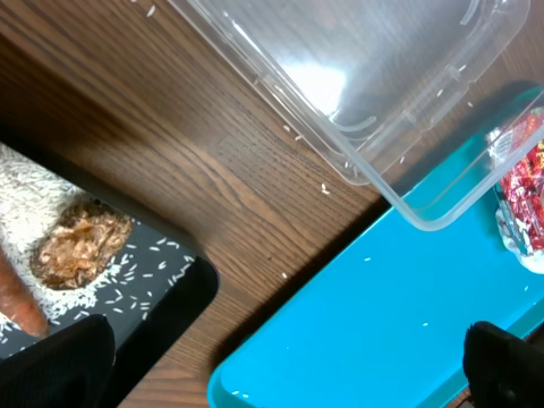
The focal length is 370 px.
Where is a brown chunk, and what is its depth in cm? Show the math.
Position in the image: (86, 239)
Edges: (50, 287), (108, 207)
Apparent span = √((108 - 50)² + (287 - 207)²) = 99 px
Real span ≈ 6.3 cm
Depth = focal length × real span / apparent span = 370 × 6.3 / 99 = 23.5 cm
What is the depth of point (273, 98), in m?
0.245
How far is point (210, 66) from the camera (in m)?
0.224
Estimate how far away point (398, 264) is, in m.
0.345
